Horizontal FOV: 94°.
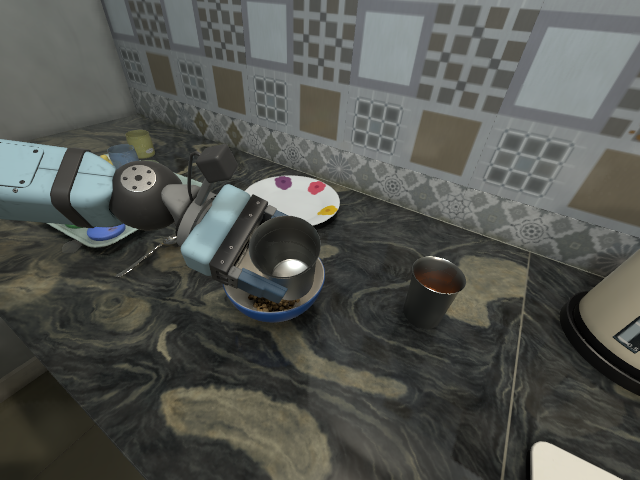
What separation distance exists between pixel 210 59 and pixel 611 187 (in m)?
0.943

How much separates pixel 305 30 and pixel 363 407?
0.714 metres

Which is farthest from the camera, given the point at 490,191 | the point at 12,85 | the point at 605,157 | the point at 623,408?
the point at 12,85

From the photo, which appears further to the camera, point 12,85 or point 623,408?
point 12,85

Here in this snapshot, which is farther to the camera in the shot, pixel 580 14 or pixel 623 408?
pixel 580 14

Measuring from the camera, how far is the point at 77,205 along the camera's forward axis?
287mm

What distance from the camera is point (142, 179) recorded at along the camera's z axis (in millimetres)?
302

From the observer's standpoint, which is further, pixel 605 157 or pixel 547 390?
pixel 605 157

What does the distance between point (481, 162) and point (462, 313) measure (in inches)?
11.85

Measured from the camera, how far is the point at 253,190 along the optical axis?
2.373ft

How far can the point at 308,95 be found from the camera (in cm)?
71.4

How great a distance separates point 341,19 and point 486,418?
71.0 cm

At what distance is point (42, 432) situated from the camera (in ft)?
3.471

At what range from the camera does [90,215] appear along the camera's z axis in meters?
0.305

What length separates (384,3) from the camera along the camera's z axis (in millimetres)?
537

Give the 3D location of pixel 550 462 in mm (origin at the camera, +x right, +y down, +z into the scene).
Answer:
(245, 237, 317)

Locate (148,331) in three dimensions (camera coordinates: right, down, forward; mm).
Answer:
(-248, 133, 432)

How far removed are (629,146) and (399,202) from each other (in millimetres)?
394

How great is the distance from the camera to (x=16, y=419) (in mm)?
1085

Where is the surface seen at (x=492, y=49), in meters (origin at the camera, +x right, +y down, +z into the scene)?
(0.283, -0.313, 0.489)

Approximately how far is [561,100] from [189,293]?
26.59 inches

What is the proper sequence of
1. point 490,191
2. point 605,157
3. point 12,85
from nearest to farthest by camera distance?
point 605,157 → point 490,191 → point 12,85

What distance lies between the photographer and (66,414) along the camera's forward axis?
1.106 metres
